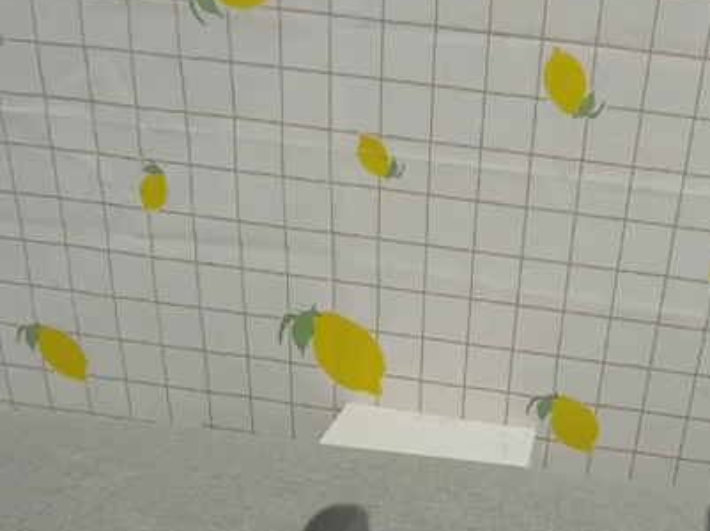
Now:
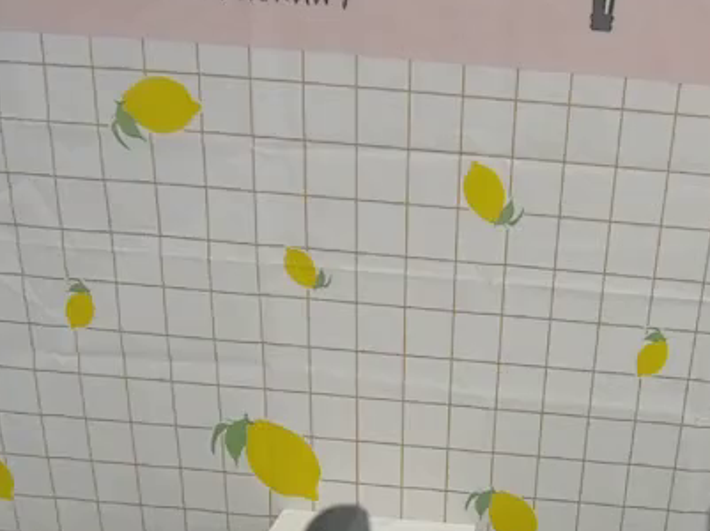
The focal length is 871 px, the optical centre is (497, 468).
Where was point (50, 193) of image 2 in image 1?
[126, 69]
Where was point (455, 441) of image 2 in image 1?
[521, 343]
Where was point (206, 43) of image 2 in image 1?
out of view
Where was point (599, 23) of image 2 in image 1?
out of view
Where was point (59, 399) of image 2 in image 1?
[131, 281]
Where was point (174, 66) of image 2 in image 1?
out of view
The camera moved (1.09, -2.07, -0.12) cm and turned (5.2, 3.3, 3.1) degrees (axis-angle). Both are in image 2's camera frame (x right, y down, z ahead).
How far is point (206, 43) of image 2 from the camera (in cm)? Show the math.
Match in image 1: out of view, so can't triangulate
Depth by eye ~ 79.4 cm
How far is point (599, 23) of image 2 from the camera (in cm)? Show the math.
Match in image 1: out of view, so can't triangulate
Depth by eye ~ 77.4 cm
